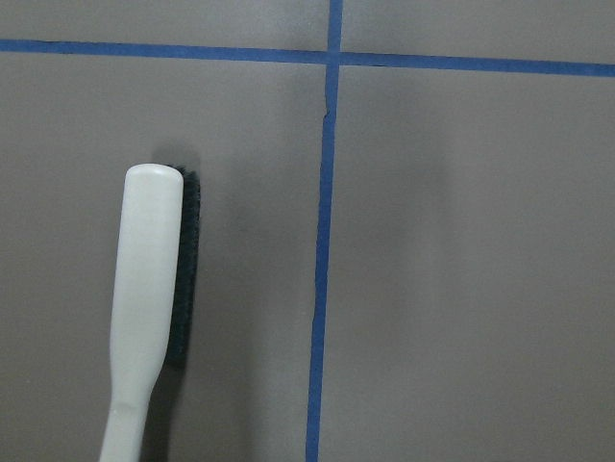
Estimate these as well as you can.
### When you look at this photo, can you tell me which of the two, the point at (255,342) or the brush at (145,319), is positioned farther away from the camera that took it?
the point at (255,342)

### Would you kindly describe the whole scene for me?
A plain grey surface is crossed by two blue lines that meet near the top of the view. On the left lies a white brush with dark bristles, its handle running out of the bottom of the picture. The rest of the surface is empty.

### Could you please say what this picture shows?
A white-handled brush with dark bristles lies on a grey surface marked with blue lines.

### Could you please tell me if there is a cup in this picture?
No, there is no cup in view.

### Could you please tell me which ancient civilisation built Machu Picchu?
Machu Picchu was built by the Inca.

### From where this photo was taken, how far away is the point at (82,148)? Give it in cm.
35.5 cm

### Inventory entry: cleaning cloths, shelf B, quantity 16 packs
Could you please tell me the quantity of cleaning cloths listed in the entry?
16 packs

